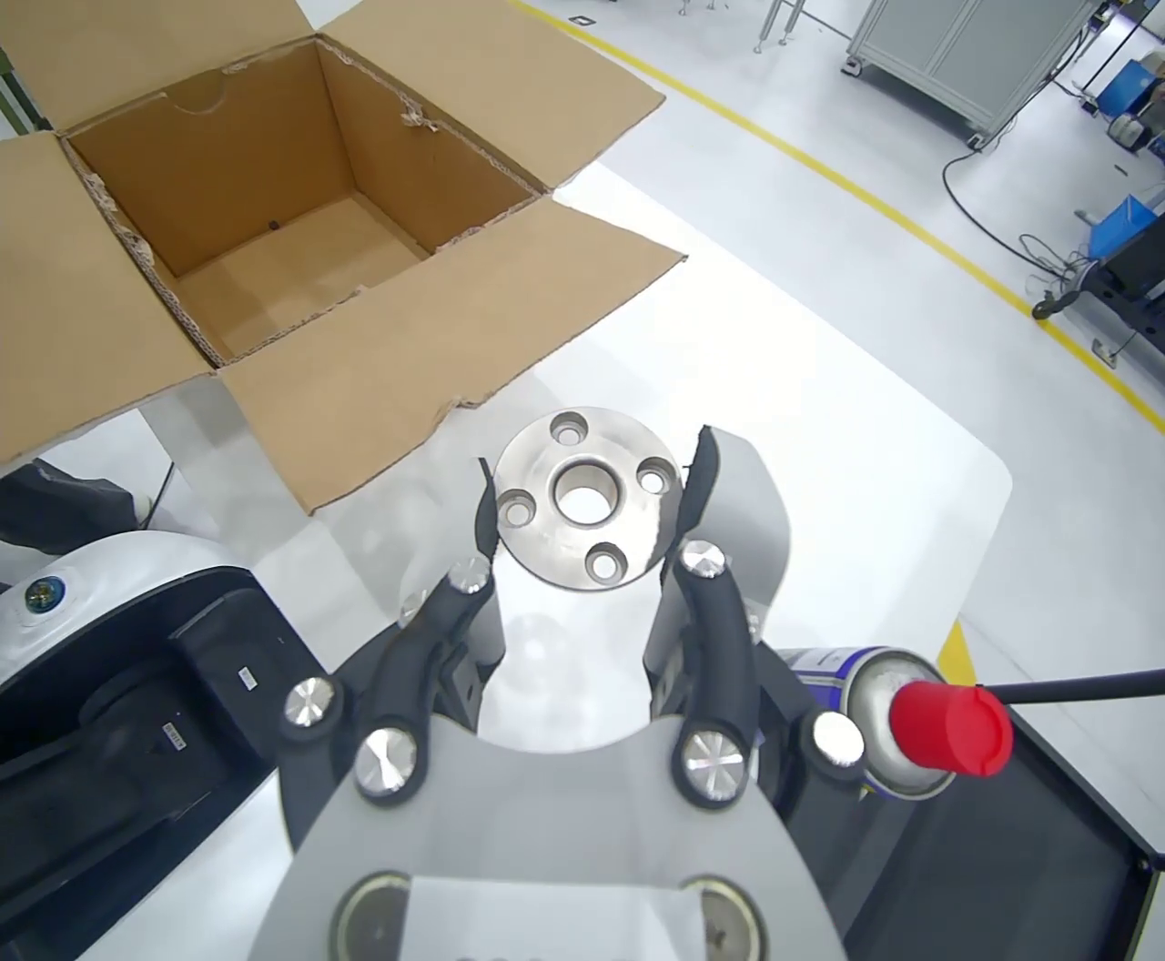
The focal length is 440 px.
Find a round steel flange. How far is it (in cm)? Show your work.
Pixel: (588, 489)
Opposite edges: (587, 408), (587, 590)
Size in pixels = 590 - 408 = 182 px
True size ≈ 5.1 cm
Distance from the camera = focal length · true size / size in pixels = 440 · 5.1 / 182 = 12.3 cm
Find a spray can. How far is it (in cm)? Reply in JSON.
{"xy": [928, 729], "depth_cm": 15.8}
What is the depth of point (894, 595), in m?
0.369
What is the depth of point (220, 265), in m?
0.435
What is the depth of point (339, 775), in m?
0.068
